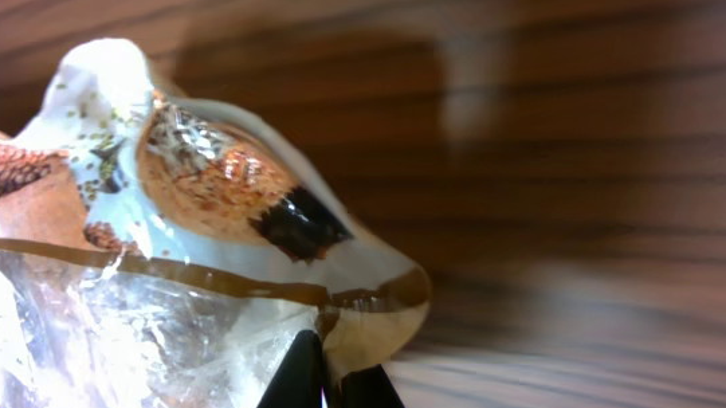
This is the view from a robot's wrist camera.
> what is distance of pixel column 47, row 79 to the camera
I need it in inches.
3.7 in
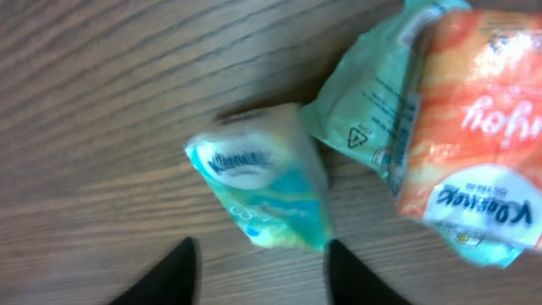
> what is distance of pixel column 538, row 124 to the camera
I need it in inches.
3.4 in
